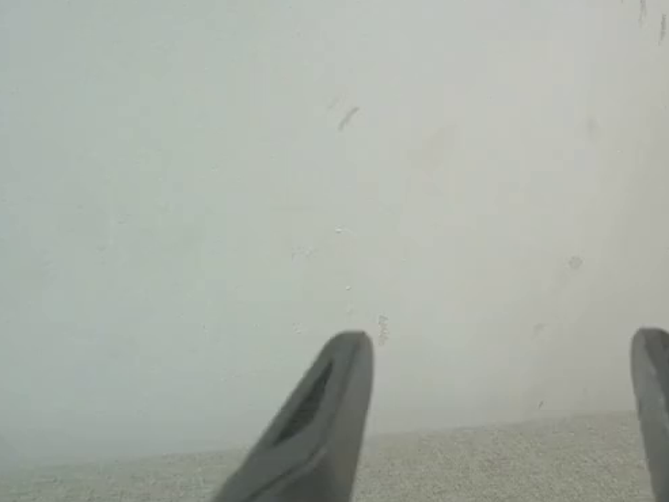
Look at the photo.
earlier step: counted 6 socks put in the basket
Question: How far is the pale wall at pixel (478, 50) from where the picture was taken (millimetres)? Leave out the unit.
Answer: 357

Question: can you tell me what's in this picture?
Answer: two dark grey gripper fingers are in front of a pale, scuffed, wall-like surface, with a strip of speckled grey-beige material along the bottom.

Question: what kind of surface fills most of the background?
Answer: a pale, scuffed, wall-like surface

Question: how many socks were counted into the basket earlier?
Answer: 6 socks were counted into the basket.

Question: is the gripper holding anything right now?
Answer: no, there's nothing between its fingers.

